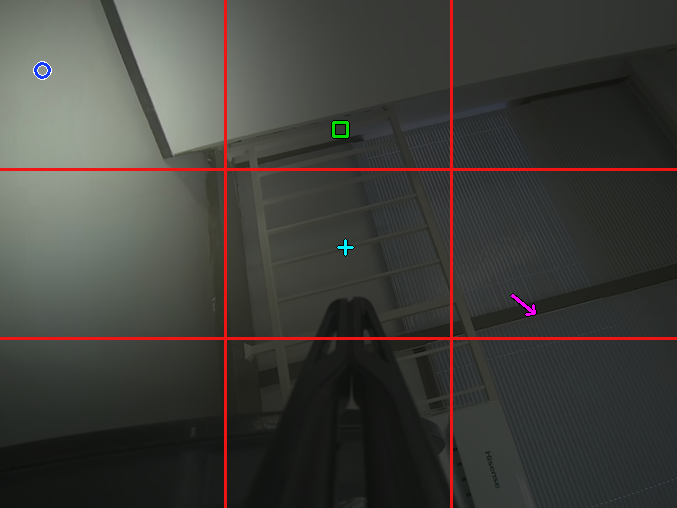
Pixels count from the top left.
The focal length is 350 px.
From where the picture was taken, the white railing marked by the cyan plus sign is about 1.47 m away.
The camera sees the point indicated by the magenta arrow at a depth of 1.31 m.
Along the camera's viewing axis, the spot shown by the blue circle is 0.85 m out.
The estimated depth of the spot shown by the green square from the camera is 1.63 m.
